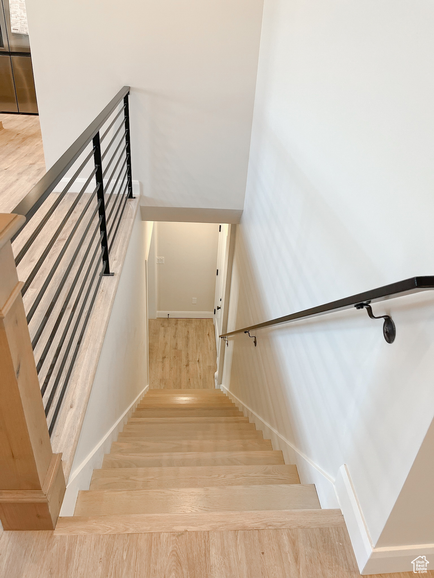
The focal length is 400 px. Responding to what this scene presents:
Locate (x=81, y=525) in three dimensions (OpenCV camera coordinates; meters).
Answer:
(-0.46, 0.81, 1.37)

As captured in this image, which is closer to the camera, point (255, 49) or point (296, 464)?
point (296, 464)

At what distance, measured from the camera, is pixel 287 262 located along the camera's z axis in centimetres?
242

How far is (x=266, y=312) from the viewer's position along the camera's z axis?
123 inches

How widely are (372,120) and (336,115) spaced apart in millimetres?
368

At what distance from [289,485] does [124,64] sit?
11.2ft

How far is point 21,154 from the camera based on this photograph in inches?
157

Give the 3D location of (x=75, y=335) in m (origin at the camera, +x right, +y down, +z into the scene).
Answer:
(-0.73, 0.24, 2.07)

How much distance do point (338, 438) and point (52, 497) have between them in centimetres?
106

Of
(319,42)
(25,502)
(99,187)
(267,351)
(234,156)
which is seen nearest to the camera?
(25,502)

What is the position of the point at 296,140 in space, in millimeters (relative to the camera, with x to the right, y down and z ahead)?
(452, -848, 2289)

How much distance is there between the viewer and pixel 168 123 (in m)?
3.67

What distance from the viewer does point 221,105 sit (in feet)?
11.9

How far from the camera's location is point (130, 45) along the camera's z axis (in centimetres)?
334

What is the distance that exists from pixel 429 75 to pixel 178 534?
1.59 metres

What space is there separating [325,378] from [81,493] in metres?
1.17

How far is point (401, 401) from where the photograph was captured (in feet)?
3.68

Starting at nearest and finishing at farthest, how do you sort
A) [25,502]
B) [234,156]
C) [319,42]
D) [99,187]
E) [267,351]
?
1. [25,502]
2. [319,42]
3. [99,187]
4. [267,351]
5. [234,156]

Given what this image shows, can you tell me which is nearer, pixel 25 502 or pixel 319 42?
pixel 25 502

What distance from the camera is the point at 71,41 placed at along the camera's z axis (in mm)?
3311

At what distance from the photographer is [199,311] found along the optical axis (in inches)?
324

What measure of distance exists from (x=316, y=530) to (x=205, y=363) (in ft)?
18.3
